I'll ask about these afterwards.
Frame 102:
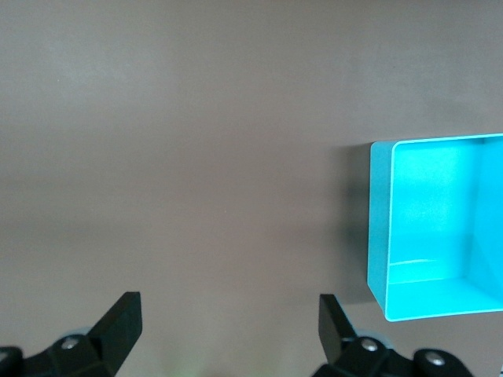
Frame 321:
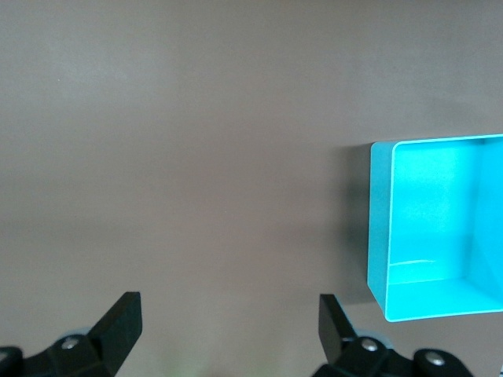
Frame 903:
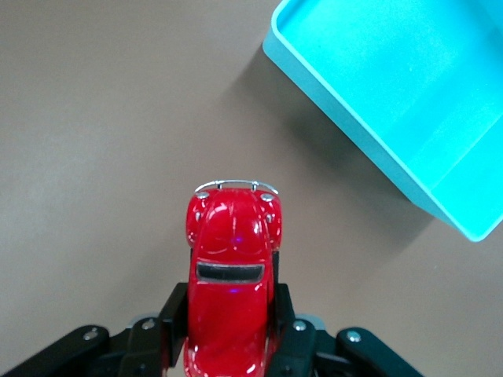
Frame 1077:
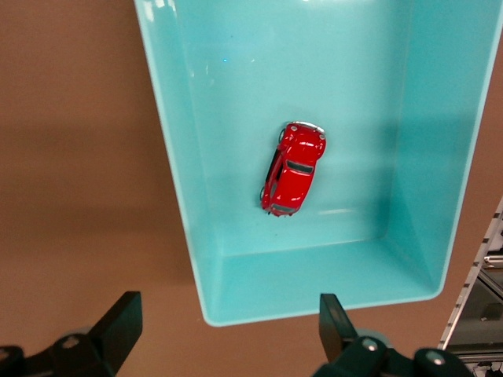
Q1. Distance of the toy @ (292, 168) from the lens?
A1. It's about 0.308 m away.

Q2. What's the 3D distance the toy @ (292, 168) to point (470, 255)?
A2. The distance is about 0.307 m.

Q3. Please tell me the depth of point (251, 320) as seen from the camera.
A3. It's 0.295 m away.

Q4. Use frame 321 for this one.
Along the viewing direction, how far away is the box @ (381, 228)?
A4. The camera is 0.537 m from the box @ (381, 228).

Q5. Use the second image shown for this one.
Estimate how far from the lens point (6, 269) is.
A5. 0.586 m or so.

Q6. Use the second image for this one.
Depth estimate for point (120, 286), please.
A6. Point (120, 286) sits about 0.608 m away.

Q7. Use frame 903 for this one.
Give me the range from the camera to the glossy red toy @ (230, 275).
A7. Roughly 0.126 m from the viewpoint.

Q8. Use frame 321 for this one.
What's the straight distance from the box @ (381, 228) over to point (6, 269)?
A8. They're about 0.714 m apart.

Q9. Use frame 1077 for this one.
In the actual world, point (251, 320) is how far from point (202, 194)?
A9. Straight line: 0.136 m.

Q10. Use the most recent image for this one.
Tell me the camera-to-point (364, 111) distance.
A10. That's 0.323 m.

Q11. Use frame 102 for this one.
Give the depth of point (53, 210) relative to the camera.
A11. About 0.563 m.

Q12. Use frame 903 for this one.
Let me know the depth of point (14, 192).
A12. 0.333 m from the camera.

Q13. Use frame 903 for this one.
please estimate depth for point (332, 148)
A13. Around 0.382 m.

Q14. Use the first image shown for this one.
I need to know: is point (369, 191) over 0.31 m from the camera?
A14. yes

